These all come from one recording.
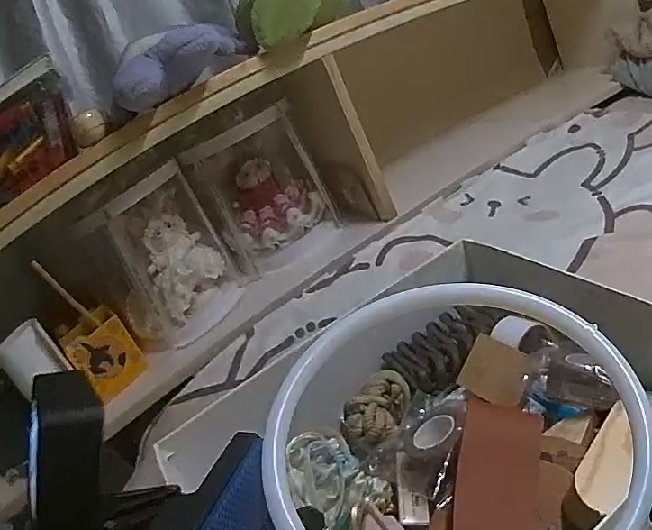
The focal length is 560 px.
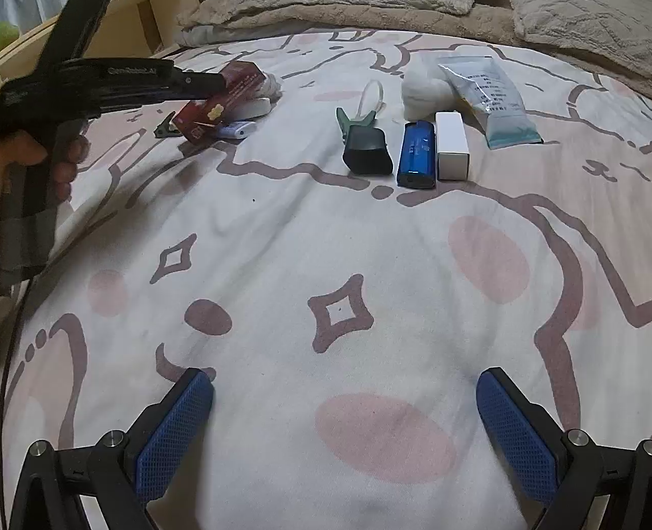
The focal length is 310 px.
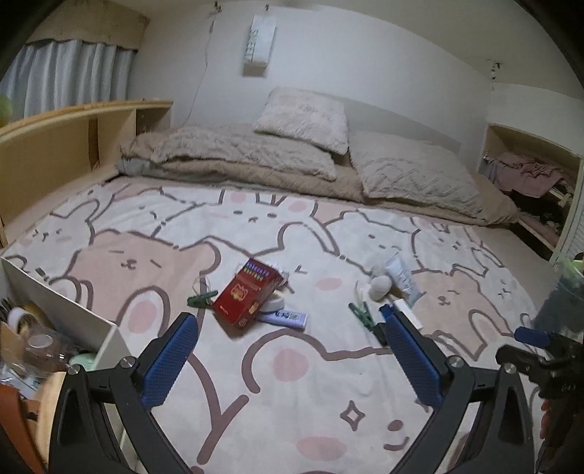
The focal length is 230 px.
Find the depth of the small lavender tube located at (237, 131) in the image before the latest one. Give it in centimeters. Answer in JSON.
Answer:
{"answer_cm": 23.6}
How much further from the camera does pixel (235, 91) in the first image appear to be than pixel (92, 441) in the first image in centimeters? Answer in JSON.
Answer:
{"answer_cm": 44.3}
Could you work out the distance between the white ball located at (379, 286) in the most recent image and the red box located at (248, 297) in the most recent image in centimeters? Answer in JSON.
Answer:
{"answer_cm": 21.0}
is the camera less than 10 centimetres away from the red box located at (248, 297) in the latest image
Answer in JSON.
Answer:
{"answer": false}
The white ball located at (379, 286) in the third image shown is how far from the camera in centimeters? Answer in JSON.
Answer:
{"answer_cm": 34.1}
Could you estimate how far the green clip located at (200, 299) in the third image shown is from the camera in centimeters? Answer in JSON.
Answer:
{"answer_cm": 29.0}
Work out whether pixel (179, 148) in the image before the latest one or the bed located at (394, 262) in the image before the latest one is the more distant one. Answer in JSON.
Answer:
{"answer": "pixel (179, 148) in the image before the latest one"}
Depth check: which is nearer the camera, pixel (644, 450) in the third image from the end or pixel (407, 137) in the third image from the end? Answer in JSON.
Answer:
{"answer": "pixel (644, 450) in the third image from the end"}
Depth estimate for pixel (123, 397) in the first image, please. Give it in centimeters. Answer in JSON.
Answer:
{"answer_cm": 68.5}
